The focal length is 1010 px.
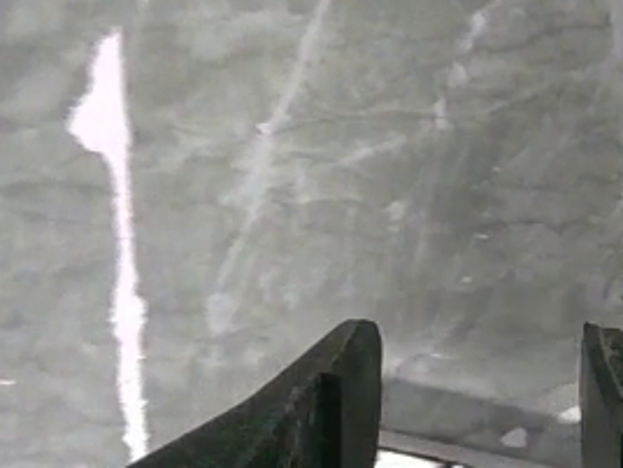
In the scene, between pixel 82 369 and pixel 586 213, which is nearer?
pixel 586 213

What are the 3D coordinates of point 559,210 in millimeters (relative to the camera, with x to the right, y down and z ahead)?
(42, -4, 169)

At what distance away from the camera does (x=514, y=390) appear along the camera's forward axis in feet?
0.58

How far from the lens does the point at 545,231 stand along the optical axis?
0.17 m

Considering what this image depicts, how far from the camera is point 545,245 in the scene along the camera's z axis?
17.1 cm

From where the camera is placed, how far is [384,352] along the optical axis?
181 mm

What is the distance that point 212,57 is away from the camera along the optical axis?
17.7 centimetres

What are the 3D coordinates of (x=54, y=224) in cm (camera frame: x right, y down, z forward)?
(-4.4, -0.2, 19.0)

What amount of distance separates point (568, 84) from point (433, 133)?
0.080ft

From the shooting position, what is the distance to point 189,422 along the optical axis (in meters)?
0.19

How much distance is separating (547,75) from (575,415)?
0.199ft

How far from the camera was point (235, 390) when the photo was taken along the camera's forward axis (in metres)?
0.19

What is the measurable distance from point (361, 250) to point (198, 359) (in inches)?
1.43

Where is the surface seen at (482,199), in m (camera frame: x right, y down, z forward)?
(0.029, -0.006, 0.172)

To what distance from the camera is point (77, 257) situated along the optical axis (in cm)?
19.0

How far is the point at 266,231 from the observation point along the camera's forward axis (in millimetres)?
182

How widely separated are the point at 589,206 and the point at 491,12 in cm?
3.7

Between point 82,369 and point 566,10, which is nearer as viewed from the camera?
point 566,10

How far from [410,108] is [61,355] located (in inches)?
3.07

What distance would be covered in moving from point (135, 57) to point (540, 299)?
8.1 cm

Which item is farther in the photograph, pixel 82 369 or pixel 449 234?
pixel 82 369
